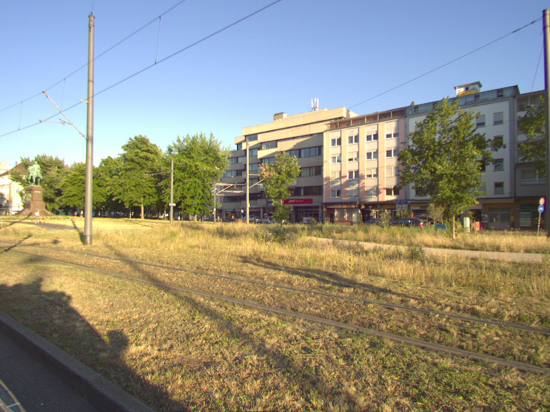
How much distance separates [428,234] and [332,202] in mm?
41588

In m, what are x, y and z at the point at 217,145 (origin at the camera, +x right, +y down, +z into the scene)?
(-10.63, -11.01, 63.16)

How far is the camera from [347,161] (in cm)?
5932

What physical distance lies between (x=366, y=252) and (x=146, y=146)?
203 ft

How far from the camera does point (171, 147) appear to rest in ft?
207

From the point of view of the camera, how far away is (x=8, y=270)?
852 centimetres

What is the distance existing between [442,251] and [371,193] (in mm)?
43279

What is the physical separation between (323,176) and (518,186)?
27.9m

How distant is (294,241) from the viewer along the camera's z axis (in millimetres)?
17223

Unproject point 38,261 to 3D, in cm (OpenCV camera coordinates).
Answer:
(-762, 173, 1067)

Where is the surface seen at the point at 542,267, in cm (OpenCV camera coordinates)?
(730, 165, 979)

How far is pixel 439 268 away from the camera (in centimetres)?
942

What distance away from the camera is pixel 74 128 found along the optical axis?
16.0 meters

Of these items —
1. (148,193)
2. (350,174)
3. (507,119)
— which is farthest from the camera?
(148,193)

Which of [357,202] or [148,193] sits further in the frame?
[148,193]

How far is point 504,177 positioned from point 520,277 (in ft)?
148

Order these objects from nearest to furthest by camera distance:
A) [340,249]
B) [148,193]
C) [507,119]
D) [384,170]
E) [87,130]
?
[340,249], [87,130], [507,119], [384,170], [148,193]

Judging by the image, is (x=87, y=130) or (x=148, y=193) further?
(x=148, y=193)

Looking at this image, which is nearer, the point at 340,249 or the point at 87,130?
the point at 340,249

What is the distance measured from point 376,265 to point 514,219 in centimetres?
4411

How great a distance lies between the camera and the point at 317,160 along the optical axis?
69.2m

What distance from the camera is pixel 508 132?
4525cm

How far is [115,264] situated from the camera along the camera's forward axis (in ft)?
34.9
